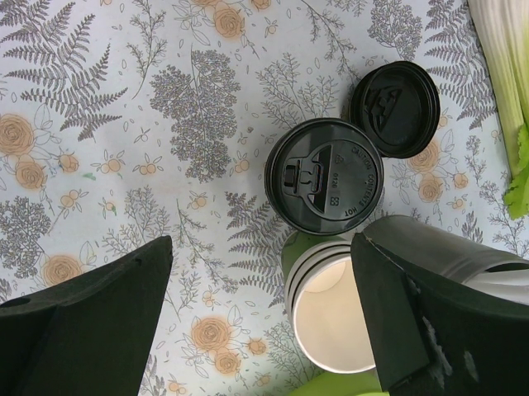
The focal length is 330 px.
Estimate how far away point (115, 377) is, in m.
0.094
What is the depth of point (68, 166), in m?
0.324
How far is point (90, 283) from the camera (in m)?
0.090
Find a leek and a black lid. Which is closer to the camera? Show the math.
Leek: pixel (500, 20), depth ≈ 32.1 cm
Black lid: pixel (324, 172), depth ≈ 23.5 cm
Depths: 23.5 < 32.1
Closer: black lid
